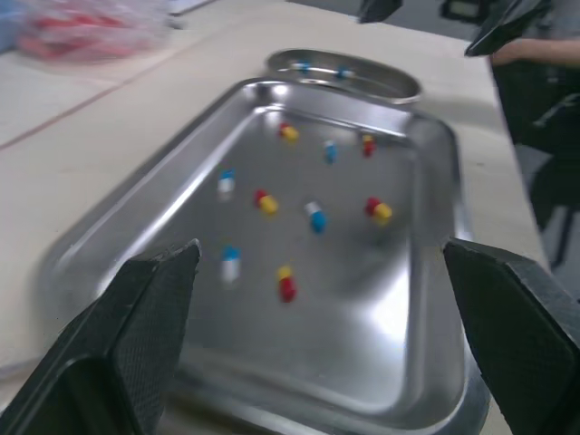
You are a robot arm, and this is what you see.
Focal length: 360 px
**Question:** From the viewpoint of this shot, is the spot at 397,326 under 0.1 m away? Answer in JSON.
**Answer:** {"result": false}

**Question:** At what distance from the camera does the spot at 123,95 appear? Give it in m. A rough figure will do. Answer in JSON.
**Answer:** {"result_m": 0.34}

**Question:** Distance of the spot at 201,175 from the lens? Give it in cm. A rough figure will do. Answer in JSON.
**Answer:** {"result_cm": 26}

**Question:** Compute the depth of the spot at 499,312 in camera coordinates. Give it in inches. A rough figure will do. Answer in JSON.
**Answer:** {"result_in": 3}

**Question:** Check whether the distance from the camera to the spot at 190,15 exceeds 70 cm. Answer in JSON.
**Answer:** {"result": false}

